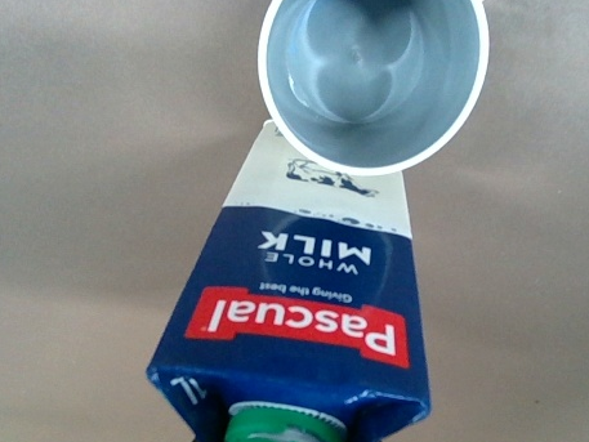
Q: Depth check: is the surface at column 511, row 280 in front of the surface at column 365, row 385 from the camera's point of view?
A. No
B. Yes
A: A
Q: Depth check: is the surface at column 44, row 303 in front of the surface at column 280, row 47 from the camera's point of view?
A. Yes
B. No
A: B
Q: how far is the surface at column 432, row 233 from the surface at column 511, row 280 in real life
A. 41 mm
B. 62 mm
C. 142 mm
D. 94 mm
A: B
Q: From the surface at column 44, row 303, how far is the surface at column 280, row 47?
A. 337 mm
B. 234 mm
A: B
Q: Find out if the surface at column 57, row 208 is farther than 500 mm from the camera
A. No
B. Yes
A: A
Q: Tell me the distance from the camera to the surface at column 432, row 233.
A. 142 mm
B. 639 mm
C. 302 mm
D. 67 mm
A: C
Q: Camera-to-surface at column 572, row 360 range?
A. 229 mm
B. 326 mm
A: B
Q: dist the surface at column 572, row 360 to the surface at column 57, row 208?
A. 194 mm
B. 350 mm
A: B
